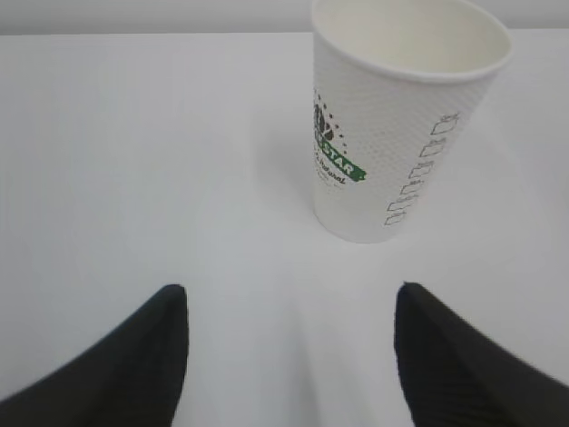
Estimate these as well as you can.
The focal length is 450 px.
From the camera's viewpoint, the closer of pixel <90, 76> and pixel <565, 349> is pixel <565, 349>.
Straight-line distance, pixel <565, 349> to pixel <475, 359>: 17.8 cm.
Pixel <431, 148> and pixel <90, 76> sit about 28.5 cm from each other.
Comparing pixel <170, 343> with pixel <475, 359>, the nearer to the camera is pixel <475, 359>.
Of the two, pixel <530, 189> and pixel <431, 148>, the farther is pixel <530, 189>.
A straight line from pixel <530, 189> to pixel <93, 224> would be 27.5 cm long.
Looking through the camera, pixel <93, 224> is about 25.7 cm away.
